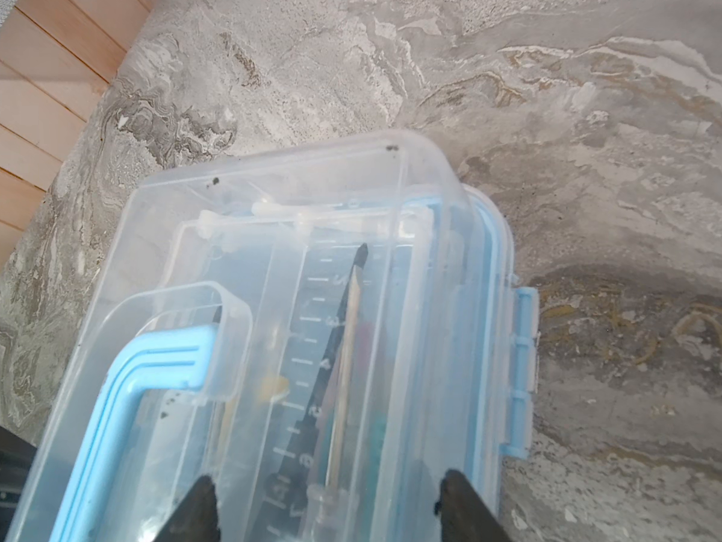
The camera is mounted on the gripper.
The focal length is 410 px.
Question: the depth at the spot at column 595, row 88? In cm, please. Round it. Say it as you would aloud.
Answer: twenty-three centimetres

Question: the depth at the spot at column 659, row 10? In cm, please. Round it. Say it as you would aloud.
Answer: twenty-three centimetres

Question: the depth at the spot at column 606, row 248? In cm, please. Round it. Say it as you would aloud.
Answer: twenty centimetres

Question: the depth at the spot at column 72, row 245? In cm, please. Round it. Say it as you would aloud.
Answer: forty-three centimetres

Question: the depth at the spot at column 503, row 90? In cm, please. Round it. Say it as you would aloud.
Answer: twenty-five centimetres

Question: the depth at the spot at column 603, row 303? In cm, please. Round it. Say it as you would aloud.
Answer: nineteen centimetres

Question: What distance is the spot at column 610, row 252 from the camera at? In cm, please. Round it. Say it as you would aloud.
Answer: twenty centimetres

